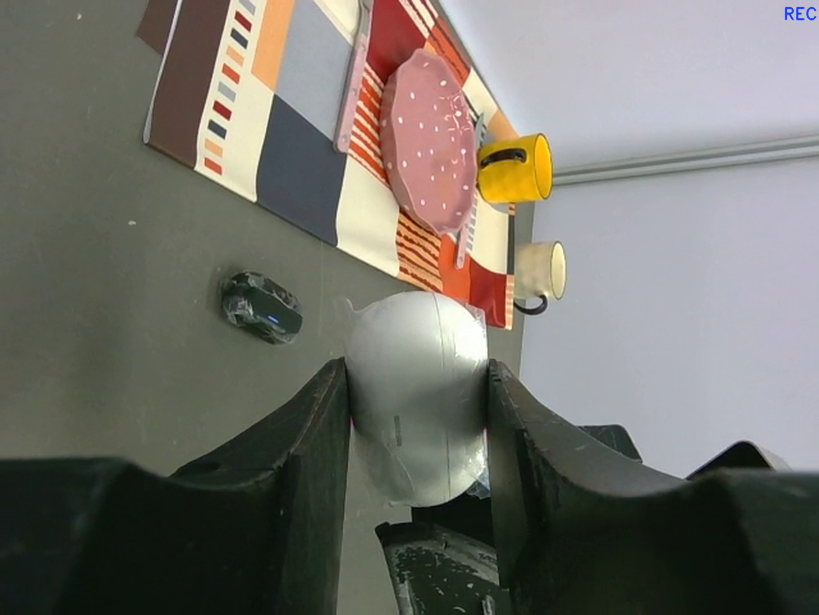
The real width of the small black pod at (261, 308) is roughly 3.8 cm.
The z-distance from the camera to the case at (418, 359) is 13.1 cm.
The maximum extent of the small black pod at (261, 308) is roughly 6.3 cm.
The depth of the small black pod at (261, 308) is 33.3 cm.
